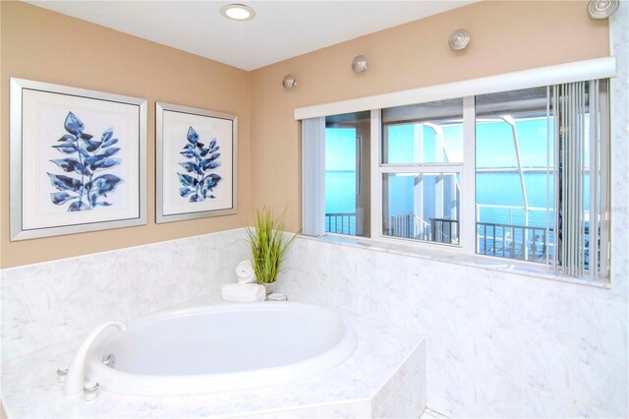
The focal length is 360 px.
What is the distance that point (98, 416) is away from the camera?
1.54 metres

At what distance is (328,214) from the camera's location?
303 cm

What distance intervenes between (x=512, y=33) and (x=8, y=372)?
10.7 feet

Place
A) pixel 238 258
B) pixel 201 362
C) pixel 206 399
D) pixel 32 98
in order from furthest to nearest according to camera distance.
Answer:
pixel 238 258, pixel 201 362, pixel 32 98, pixel 206 399

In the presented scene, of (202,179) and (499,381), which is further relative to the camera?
(202,179)

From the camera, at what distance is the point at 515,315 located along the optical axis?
1972 mm

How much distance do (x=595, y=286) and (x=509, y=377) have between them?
0.68 meters

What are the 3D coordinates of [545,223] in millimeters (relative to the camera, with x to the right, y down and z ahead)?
(1260, 78, 1951)

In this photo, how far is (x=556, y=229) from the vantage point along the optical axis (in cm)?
186

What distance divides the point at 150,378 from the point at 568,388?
2.09 m

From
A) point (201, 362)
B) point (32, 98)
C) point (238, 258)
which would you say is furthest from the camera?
point (238, 258)

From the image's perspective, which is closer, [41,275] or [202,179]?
[41,275]

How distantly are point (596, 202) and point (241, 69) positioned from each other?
281cm

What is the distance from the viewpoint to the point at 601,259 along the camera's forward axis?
1.77 meters

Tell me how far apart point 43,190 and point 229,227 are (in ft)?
4.62

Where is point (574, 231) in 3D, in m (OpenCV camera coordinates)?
(1.31, 0.11, 1.81)

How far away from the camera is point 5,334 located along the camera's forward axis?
1.99 meters

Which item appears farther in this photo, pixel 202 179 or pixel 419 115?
pixel 202 179

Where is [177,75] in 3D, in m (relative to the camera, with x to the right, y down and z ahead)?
(-1.06, -1.03, 2.76)

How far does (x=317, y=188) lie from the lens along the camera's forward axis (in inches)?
116

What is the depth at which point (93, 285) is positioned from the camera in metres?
2.33

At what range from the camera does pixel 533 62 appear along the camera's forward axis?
1.91m

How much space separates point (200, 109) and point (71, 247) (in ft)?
4.51
